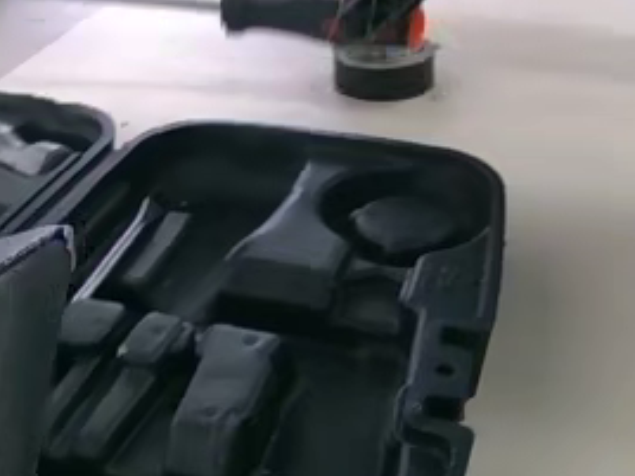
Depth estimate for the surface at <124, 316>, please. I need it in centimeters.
Close to 26.1cm.
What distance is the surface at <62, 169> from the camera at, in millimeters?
Maybe 323mm.
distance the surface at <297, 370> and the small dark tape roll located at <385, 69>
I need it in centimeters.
About 20.6cm.
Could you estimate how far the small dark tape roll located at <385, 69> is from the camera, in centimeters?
The depth is 42.8cm.
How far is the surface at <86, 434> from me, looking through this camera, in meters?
Roughly 0.230m.
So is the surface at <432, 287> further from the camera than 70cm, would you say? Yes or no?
no
